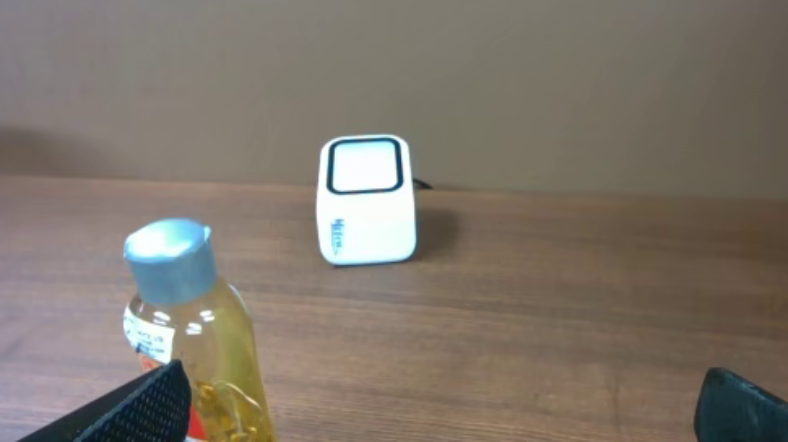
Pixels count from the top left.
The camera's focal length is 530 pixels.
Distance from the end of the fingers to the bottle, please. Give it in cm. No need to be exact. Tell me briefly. approx 15cm
